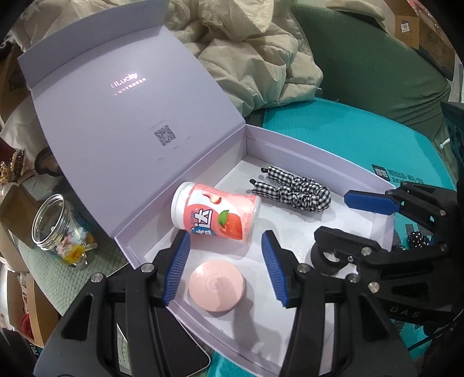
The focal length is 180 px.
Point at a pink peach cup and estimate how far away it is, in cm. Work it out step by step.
Position in the image: (216, 216)
Endpoints: (209, 235), (218, 190)
Apparent size = √((218 - 209)² + (235 - 190)²) = 46 px
Physical size ≈ 4.4 cm
Depth = focal length × physical size / apparent size = 180 × 4.4 / 46 = 17.2 cm
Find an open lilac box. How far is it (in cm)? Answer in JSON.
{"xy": [307, 148], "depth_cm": 20.3}
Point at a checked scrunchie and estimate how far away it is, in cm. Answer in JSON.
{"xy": [293, 190], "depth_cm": 20.4}
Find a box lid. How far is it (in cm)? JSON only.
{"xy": [116, 122], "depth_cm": 15.2}
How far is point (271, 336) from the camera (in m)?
0.117
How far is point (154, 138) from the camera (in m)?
0.173
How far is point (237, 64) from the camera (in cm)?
26.6
